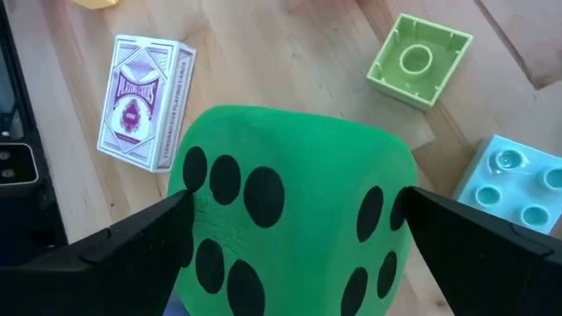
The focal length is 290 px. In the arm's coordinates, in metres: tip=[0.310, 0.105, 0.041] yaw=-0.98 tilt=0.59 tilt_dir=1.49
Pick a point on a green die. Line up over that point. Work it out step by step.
Green die: pixel (295, 175)
Where the gripper would land: (307, 204)
Offset right in the picture ≈ 0.009 m (as if seen from straight overhead; perspective puts the point's pixel left of the landing spot)
Offset up in the picture ≈ 0.014 m
Picture right, in the arm's axes = (cos(yaw), sin(yaw)) = (cos(-0.98), sin(-0.98)) = (0.557, -0.830)
Picture up, in the arm's axes = (-sin(yaw), cos(yaw)) = (0.830, 0.557)
Move = offset right * picture right + offset up * picture up = 0.009 * (0.557, -0.830) + 0.014 * (0.830, 0.557) = (0.017, 0.000) m
New position = tip + move = (0.310, 0.105) + (0.017, 0.000) = (0.327, 0.105) m
Length of the move = sqrt(0.017^2 + 0.000^2) = 0.017 m
Lined up before moving (within 0.02 m)? 0.017 < 0.02, so yes
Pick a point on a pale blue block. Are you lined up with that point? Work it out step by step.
Pale blue block: pixel (510, 184)
Where the gripper would land: (307, 204)
Offset right in the picture ≈ 0.070 m
Offset up in the picture ≈ 0.007 m
Picture right, in the arm's axes = (cos(yaw), sin(yaw)) = (cos(-0.98), sin(-0.98)) = (0.557, -0.830)
Picture up, in the arm's axes = (-sin(yaw), cos(yaw)) = (0.830, 0.557)
Move = offset right * picture right + offset up * picture up = 0.070 * (0.557, -0.830) + 0.007 * (0.830, 0.557) = (0.045, -0.054) m
New position = tip + move = (0.310, 0.105) + (0.045, -0.054) = (0.355, 0.051) m
Length of the move = sqrt(0.045^2 + (-0.054)^2) = 0.070 m
Lined up (within 0.02 m)? 0.070 >= 0.02, so no
